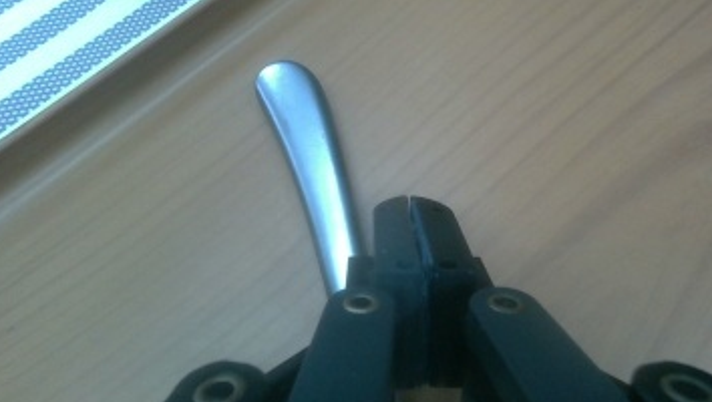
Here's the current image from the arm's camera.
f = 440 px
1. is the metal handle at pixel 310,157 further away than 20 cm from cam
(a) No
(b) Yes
(a)
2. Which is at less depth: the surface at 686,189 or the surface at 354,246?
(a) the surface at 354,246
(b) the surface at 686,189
(a)
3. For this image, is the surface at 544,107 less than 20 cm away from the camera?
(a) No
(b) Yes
(b)
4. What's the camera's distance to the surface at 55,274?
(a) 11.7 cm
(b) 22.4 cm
(a)
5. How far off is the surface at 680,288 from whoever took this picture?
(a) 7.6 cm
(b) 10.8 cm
(b)
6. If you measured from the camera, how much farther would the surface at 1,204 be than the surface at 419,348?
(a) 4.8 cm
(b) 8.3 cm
(a)
